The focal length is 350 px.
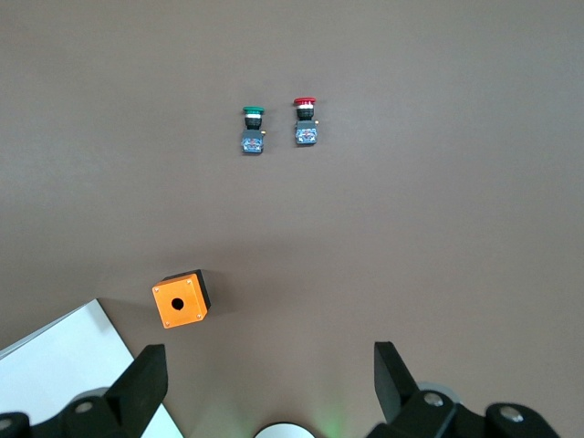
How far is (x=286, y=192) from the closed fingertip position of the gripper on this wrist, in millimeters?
500

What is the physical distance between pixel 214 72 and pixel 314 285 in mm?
428

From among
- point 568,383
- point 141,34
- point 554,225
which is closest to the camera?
point 141,34

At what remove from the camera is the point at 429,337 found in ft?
2.263

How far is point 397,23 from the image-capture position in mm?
609

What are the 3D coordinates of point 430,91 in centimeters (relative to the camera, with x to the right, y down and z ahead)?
(24.3, -22.9, 62.5)

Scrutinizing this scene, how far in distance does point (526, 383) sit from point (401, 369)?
2.534 feet

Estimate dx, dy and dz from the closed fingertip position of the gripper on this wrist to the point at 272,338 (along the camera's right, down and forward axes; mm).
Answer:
(-32, 172, 527)

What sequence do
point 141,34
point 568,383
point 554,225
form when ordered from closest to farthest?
1. point 141,34
2. point 554,225
3. point 568,383

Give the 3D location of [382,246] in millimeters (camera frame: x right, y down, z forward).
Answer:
(167, 50, 665)

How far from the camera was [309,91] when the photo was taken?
2.056ft

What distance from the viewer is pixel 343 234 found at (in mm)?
661

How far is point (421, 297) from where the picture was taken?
2.226 feet

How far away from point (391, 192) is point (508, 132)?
0.779 ft

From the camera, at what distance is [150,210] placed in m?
0.655

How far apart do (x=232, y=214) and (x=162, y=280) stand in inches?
7.29

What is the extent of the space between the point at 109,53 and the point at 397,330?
0.737 meters

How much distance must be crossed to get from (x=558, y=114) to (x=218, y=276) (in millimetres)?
689

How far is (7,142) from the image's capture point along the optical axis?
25.09 inches

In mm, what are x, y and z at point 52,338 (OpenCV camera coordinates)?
(-364, 179, 527)

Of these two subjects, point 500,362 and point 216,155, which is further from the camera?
point 500,362

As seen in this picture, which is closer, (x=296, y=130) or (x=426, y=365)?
(x=296, y=130)

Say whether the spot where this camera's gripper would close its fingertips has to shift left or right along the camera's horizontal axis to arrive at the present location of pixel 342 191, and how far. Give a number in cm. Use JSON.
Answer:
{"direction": "right", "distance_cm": 10.0}

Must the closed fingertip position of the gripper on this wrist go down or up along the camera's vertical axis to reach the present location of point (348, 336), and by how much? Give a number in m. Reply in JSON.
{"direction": "down", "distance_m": 0.167}

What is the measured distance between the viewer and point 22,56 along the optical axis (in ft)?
2.024

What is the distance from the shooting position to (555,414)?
2.339ft

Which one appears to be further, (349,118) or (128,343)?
(128,343)
